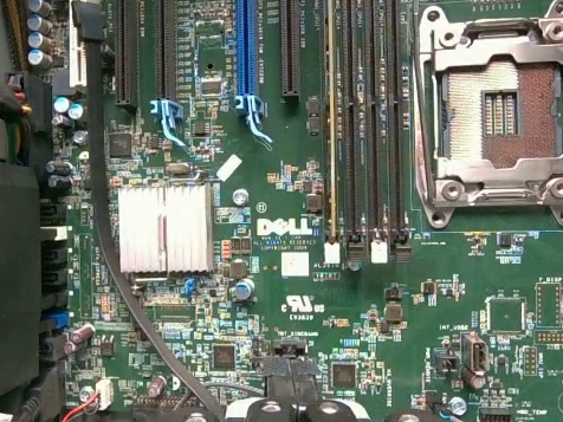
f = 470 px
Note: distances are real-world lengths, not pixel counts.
**Next, the distance between the spot at pixel [450, 218] and the spot at pixel [130, 364].**
17.1 centimetres

**Estimate how far from the lens the spot at pixel [130, 364] is.**
23.0 centimetres

**What's the camera's distance to the spot at pixel [454, 271]?**
21.8 centimetres

**Tell me the distance from the viewpoint to the spot at pixel [450, 218].**
21.7 centimetres

**Judge whether the spot at pixel [20, 70] lies more than 40 centimetres away from the camera.**
No

**Along the viewing direction, how far away is the spot at pixel [419, 242]?**
21.9 centimetres

**How far off is the spot at pixel [521, 306] from whoever took this picture?**
21.5 centimetres

